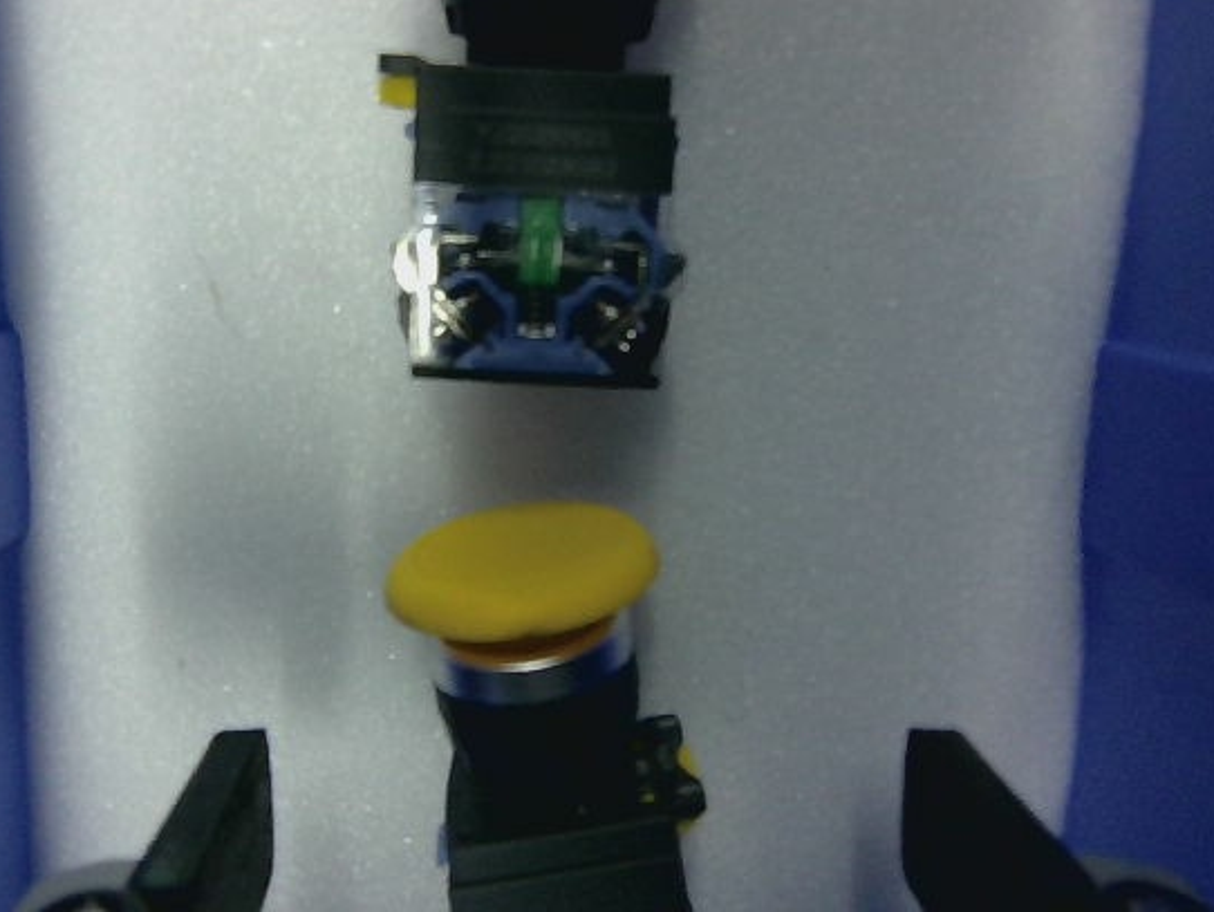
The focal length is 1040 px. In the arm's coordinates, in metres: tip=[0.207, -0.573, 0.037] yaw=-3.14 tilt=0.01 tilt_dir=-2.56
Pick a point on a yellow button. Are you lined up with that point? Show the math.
Yellow button: pixel (547, 565)
Spot straight below the gripper: (597, 751)
Error right in the picture ~ -0.007 m
Error up in the picture ~ 0.032 m
Picture right, in the arm's axes = (cos(yaw), sin(yaw)) = (cos(-3.14), sin(-3.14)) = (-1.000, -0.002)
Picture up, in the arm's axes = (-sin(yaw), cos(yaw)) = (0.002, -1.000)
Move = error right * picture right + error up * picture up = -0.007 * (-1.000, -0.002) + 0.032 * (0.002, -1.000) = (0.007, -0.032) m
New position = tip + move = (0.207, -0.573) + (0.007, -0.032) = (0.214, -0.605) m
Length of the move = sqrt(0.007**2 + (-0.032)**2) = 0.033 m
Lined up (within 0.02 m)? 0.033 >= 0.02, so no
